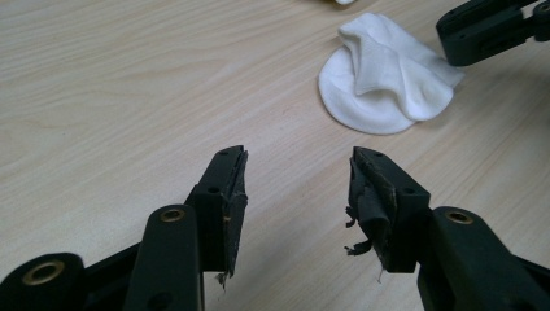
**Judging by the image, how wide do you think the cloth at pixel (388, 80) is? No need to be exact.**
About 8 cm, judging by the image.

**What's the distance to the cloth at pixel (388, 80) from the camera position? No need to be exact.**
About 18 cm from the camera.

